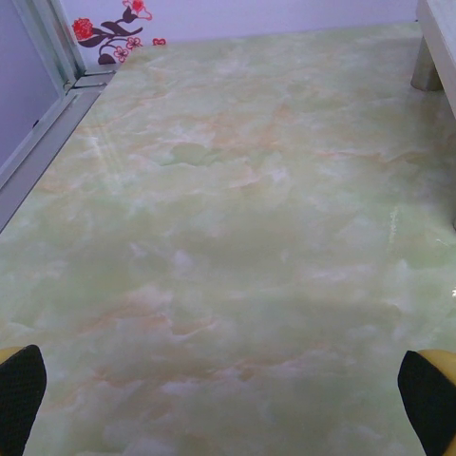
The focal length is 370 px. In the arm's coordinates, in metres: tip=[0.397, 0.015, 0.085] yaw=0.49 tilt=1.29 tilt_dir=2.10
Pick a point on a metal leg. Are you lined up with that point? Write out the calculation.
Metal leg: at (426, 80)
Spot straight below the gripper: (247, 430)
Error right in the image ~ 0.146 m
Error up in the image ~ 0.237 m
Image right, in the arm's axes = (cos(yaw), sin(yaw)) = (cos(0.49), sin(0.49)) = (0.882, 0.471)
Image up, in the arm's axes = (-sin(yaw), cos(yaw)) = (-0.471, 0.882)
Move = error right * image right + error up * image up = 0.146 * (0.882, 0.471) + 0.237 * (-0.471, 0.882) = (0.017, 0.278) m
Target = tip + move = (0.397, 0.015) + (0.017, 0.278) = (0.414, 0.293) m
Distance to move = sqrt(0.017**2 + 0.278**2) = 0.279 m
Lined up (within 0.02 m)? 0.279 >= 0.02, so no
